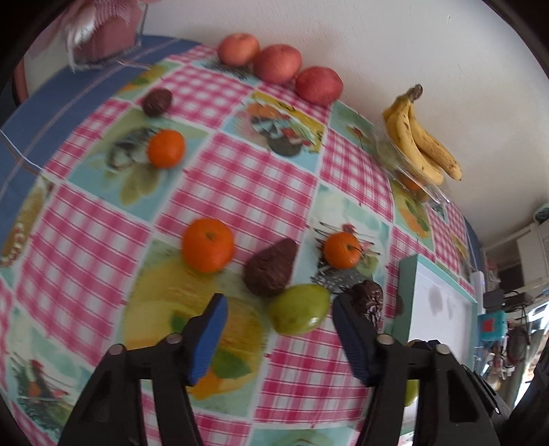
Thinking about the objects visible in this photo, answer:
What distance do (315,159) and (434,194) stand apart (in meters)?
0.22

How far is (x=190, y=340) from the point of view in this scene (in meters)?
0.07

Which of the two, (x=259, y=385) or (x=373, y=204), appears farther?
(x=373, y=204)

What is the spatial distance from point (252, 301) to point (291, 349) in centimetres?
5.2

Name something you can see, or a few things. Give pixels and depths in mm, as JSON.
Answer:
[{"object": "green pear", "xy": [299, 309], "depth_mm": 136}]

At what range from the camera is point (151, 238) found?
14.2cm

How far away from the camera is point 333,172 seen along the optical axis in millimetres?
237

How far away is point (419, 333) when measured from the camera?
21.9 centimetres

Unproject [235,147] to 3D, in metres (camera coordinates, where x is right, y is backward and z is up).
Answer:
(-0.043, -0.197, 0.097)

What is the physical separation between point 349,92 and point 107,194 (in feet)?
1.39

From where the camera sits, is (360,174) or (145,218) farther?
(360,174)

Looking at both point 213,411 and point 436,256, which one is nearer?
point 213,411

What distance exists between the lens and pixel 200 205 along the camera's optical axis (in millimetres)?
167

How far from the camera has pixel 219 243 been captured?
134mm

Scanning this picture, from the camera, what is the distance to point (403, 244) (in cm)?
25.2

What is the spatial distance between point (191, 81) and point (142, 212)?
200 mm

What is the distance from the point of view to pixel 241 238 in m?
0.17

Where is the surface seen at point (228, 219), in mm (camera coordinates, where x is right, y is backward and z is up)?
(-41, -173, 18)
